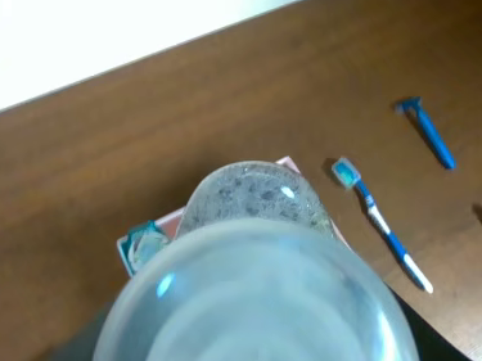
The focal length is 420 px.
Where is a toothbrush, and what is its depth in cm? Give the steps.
Pixel: (345, 172)
Endpoints: (337, 161), (432, 287)
Size in the image = sqrt((432 - 337)^2 + (287 - 161)^2) = 158 px
True size ≈ 18.8 cm
Depth = focal length * true size / size in the image = 420 * 18.8 / 158 = 50.0 cm
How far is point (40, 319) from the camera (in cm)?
42.6
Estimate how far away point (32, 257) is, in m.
0.452
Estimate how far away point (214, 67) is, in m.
0.601
